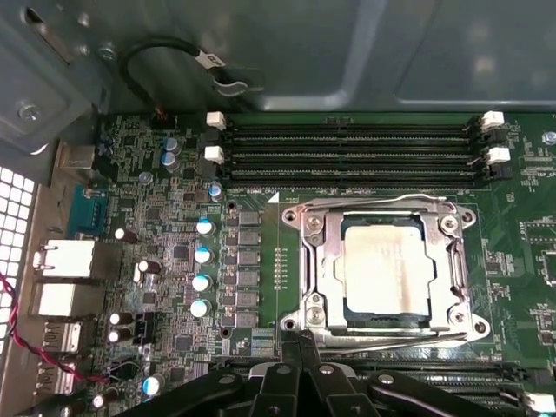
Seen from the camera, the motherboard at 252,261 lies at a depth of 17.5 cm.
The z-distance from the camera to the cpu cover at 323,261 is 17.3 cm.
The distance from the camera to the spot at pixel 459,45 is 14.9 cm.
The distance between the lens and the spot at pixel 391,82 is 17.6 cm.
The picture puts the spot at pixel 523,55 at a depth of 15.4 cm.
The depth at the spot at pixel 30,357 is 15.0 cm.
Seen from the camera, the spot at pixel 542,78 lies at a depth of 17.1 cm.
In this image, the depth of the spot at pixel 252,301 is roughly 17.0 cm.
